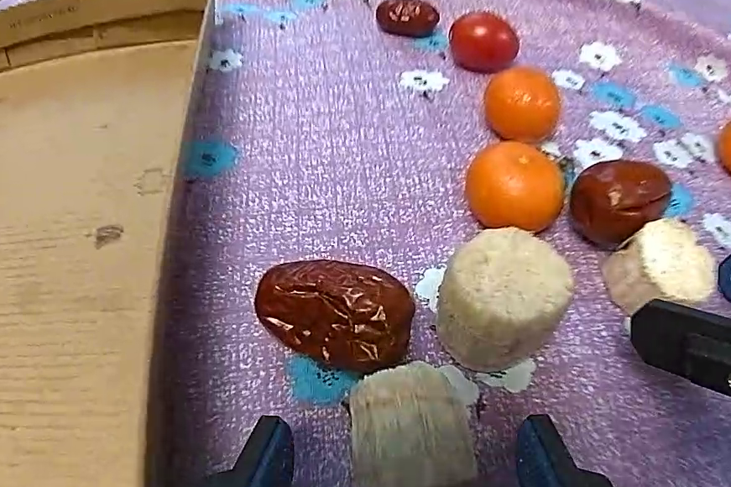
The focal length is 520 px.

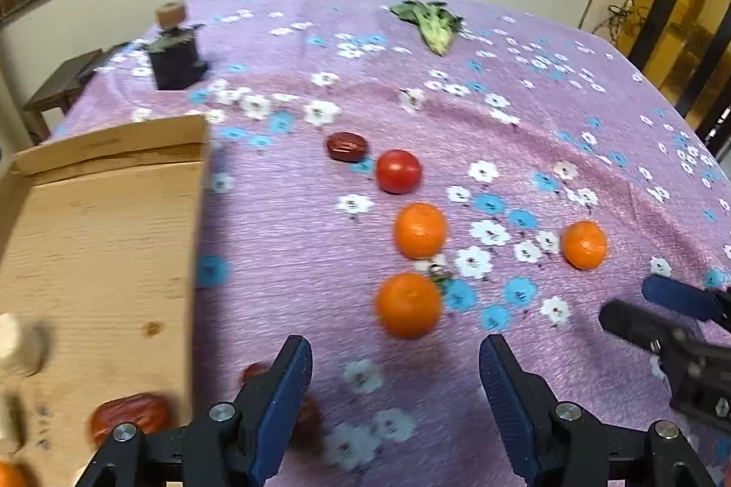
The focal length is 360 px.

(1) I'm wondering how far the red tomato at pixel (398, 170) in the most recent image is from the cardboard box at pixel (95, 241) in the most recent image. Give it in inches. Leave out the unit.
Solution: 8.5
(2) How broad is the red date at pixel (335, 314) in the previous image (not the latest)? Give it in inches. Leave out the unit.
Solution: 1.1
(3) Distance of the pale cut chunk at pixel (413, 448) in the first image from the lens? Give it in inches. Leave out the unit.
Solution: 4.3
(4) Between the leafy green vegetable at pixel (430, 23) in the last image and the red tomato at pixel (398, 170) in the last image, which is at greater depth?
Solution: leafy green vegetable
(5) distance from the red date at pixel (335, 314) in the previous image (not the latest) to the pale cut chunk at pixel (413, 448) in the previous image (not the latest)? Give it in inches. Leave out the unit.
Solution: 1.6
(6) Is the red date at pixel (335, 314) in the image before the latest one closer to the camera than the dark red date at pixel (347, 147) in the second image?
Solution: Yes.
